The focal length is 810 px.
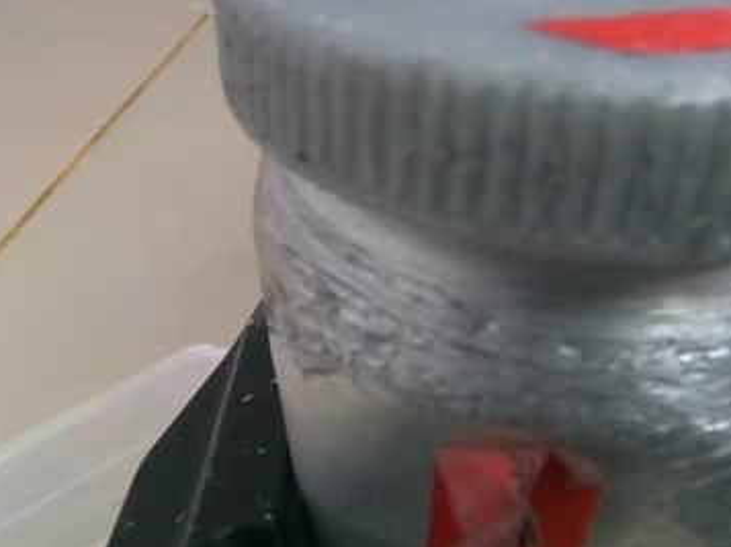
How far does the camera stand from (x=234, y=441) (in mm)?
68

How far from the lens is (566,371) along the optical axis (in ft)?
0.170

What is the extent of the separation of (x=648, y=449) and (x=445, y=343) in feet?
0.050

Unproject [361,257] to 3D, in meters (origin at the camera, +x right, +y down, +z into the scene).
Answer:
(0.000, -0.001, 0.054)

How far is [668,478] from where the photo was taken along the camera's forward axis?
0.174 feet

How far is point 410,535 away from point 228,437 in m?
0.018

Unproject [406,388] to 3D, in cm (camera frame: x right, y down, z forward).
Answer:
(0.3, 0.8, 5.4)

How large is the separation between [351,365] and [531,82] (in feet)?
0.073

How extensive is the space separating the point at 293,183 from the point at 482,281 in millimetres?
15

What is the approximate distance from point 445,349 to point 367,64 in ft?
0.062

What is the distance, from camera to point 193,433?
0.070 meters

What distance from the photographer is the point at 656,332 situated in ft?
0.168

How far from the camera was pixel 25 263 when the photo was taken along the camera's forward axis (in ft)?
1.201

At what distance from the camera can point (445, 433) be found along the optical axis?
5.5 centimetres

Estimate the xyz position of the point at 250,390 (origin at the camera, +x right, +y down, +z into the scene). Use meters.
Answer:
(-0.010, 0.010, 0.073)

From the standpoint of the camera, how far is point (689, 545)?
5.6 centimetres

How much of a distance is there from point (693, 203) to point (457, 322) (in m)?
0.017

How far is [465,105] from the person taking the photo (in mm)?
49
